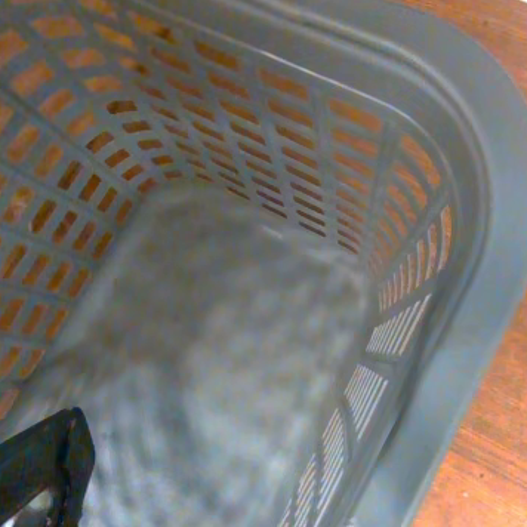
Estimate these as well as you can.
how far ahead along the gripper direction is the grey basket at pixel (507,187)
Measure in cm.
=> It's 7 centimeters.
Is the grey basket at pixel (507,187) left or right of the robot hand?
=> Should be right.
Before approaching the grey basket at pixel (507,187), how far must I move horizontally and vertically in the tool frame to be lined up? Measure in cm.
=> It's 5 centimeters right and 3 centimeters up.
